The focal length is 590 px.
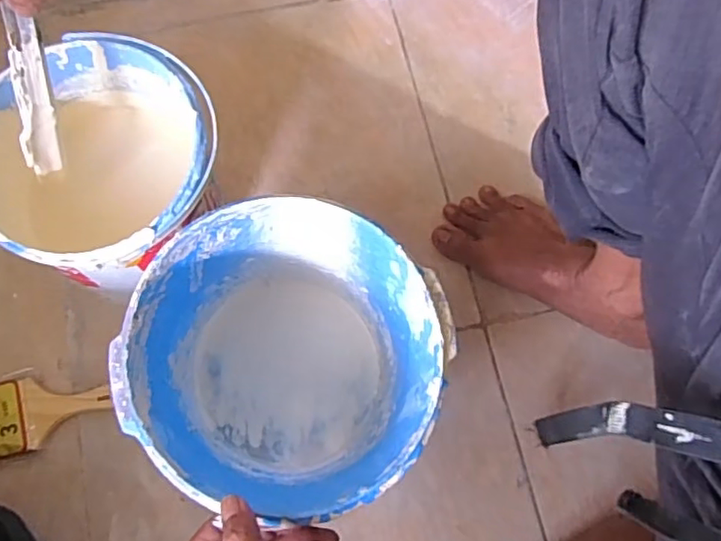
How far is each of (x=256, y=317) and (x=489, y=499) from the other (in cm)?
27.4

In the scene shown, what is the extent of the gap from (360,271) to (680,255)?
0.735 ft

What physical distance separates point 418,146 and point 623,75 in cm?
35.0

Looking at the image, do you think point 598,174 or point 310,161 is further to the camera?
point 310,161

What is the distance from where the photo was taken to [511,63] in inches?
26.57

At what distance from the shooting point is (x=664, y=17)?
279mm

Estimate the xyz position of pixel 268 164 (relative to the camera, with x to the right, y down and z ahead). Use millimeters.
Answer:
(-98, -113, 621)

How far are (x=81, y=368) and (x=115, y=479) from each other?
0.108 m

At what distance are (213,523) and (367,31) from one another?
0.530m

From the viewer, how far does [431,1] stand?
2.238 ft

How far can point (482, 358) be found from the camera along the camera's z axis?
23.36 inches

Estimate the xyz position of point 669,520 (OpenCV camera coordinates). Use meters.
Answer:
(0.176, 0.143, 0.366)

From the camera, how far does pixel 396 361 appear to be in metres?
0.511

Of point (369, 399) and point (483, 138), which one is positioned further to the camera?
point (483, 138)

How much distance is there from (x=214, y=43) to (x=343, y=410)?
421 mm

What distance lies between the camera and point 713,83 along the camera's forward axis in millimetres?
289

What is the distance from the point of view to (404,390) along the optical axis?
47.1 cm

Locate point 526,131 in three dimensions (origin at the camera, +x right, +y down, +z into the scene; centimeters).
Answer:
(17.6, -15.0, 65.4)

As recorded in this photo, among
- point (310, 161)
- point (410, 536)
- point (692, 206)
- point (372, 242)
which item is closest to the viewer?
point (692, 206)

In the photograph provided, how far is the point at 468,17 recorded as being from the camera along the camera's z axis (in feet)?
2.242

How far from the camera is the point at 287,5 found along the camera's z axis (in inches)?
26.21

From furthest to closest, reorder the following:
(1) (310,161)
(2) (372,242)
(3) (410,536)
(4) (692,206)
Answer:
(1) (310,161) → (3) (410,536) → (2) (372,242) → (4) (692,206)
